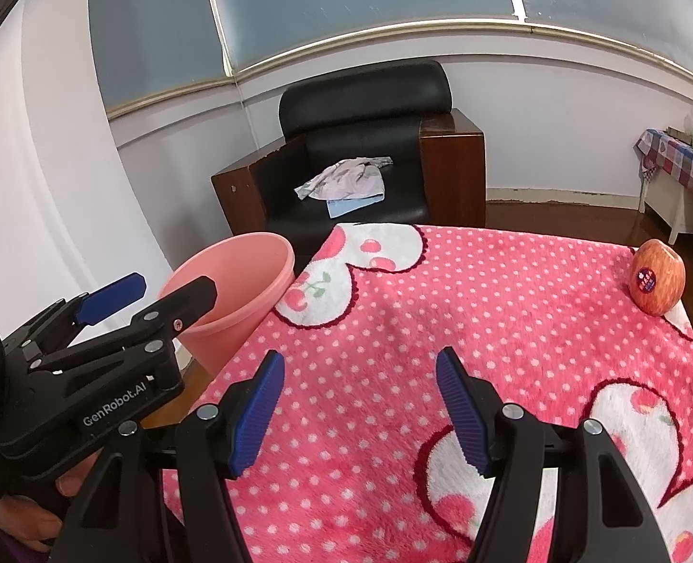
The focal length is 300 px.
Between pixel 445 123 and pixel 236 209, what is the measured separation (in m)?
0.781

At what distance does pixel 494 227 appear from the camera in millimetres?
1282

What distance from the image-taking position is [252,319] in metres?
0.328

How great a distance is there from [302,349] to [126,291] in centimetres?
18.2

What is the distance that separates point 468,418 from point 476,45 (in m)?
1.521

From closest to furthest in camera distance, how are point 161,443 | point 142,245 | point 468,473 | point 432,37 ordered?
point 161,443 < point 468,473 < point 142,245 < point 432,37

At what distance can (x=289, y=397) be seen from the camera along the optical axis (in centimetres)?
25.2

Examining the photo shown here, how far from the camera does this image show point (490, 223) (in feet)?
4.311

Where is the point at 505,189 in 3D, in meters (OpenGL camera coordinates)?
(0.873, 0.505, -1.398)

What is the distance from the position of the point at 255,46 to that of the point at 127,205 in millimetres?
1184

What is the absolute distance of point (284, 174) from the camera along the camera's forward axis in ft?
3.550

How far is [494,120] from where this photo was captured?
1185 mm

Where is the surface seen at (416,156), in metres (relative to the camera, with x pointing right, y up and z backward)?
(0.295, 0.531, -1.147)

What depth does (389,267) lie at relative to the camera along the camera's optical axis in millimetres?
368

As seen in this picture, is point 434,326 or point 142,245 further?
point 142,245

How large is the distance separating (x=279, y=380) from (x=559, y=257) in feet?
1.151

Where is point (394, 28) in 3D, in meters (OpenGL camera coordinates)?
(0.205, 1.177, -0.978)

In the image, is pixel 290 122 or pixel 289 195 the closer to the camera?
pixel 289 195

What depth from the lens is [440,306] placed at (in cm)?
29.8

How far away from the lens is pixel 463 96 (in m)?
1.157

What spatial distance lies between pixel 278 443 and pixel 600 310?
343 millimetres

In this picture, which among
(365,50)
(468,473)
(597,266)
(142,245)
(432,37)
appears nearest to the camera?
(468,473)

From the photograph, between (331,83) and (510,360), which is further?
(331,83)
